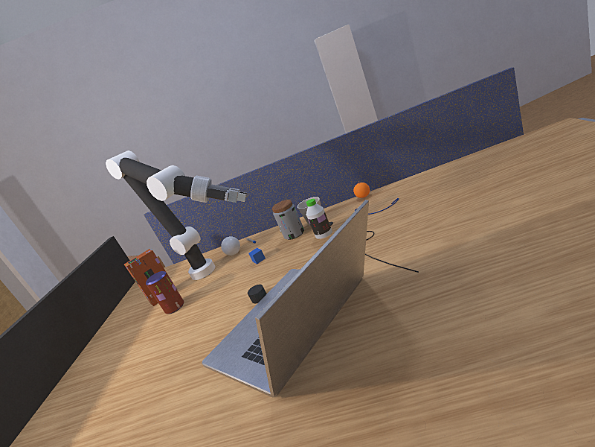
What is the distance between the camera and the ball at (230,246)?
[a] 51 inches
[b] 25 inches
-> a
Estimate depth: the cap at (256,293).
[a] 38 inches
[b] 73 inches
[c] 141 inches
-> a
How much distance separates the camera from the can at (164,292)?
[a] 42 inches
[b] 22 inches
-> a
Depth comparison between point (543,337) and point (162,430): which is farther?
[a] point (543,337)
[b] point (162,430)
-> b
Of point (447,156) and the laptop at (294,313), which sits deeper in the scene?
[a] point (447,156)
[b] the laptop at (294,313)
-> a
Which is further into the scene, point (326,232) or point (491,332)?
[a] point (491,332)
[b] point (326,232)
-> b
